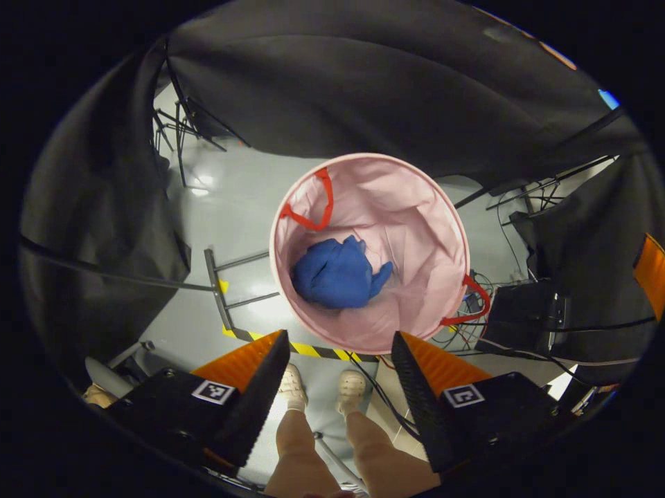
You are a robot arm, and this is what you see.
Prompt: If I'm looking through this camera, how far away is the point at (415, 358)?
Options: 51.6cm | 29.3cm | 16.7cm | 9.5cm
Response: 9.5cm

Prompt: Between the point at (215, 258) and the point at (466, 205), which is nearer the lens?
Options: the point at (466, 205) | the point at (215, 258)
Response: the point at (215, 258)

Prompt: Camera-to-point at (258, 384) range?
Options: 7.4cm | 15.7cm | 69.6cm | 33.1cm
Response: 7.4cm

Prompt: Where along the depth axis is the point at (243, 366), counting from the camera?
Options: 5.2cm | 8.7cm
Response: 8.7cm

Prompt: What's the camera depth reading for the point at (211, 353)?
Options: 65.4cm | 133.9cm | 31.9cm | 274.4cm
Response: 65.4cm

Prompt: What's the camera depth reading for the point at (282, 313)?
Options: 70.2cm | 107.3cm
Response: 70.2cm

